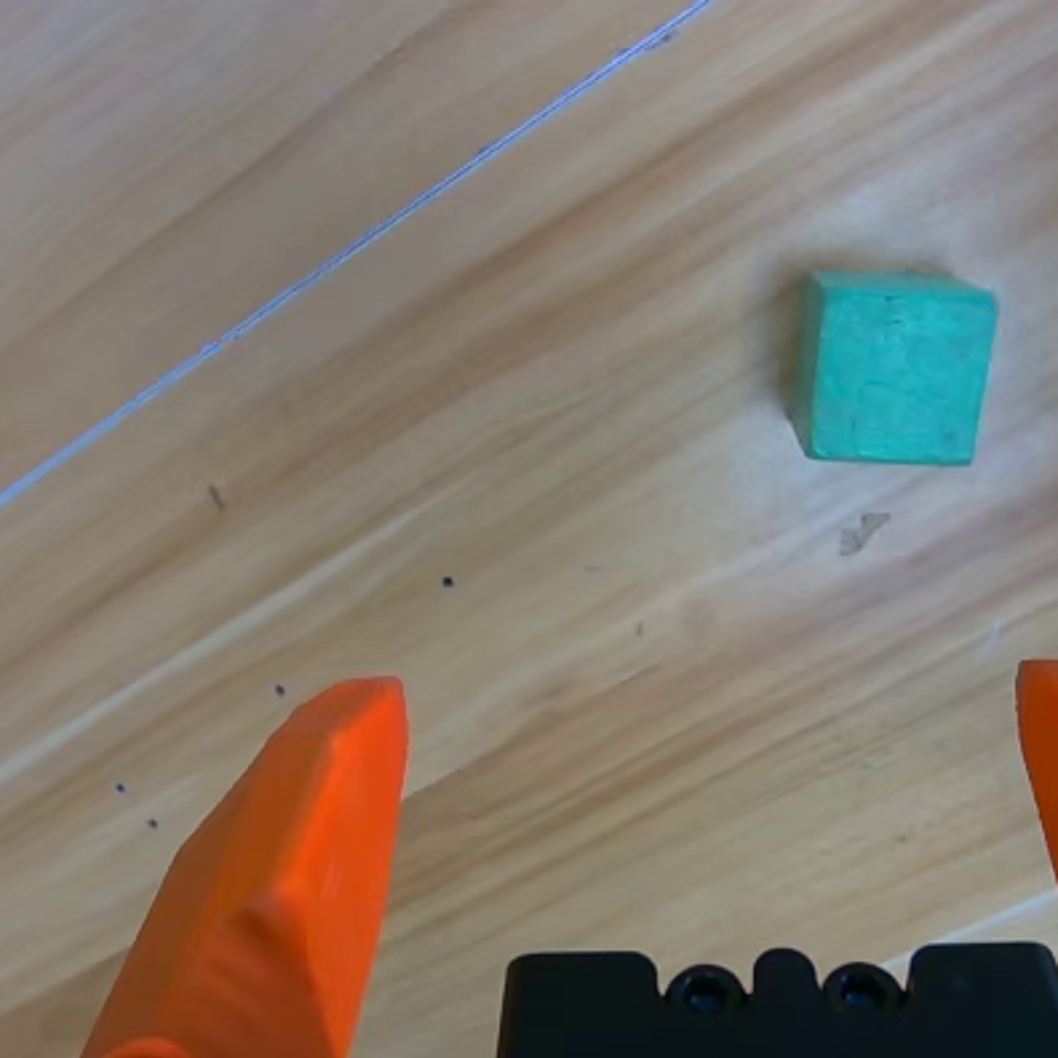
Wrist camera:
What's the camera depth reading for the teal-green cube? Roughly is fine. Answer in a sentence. It's roughly 10 inches from the lens.
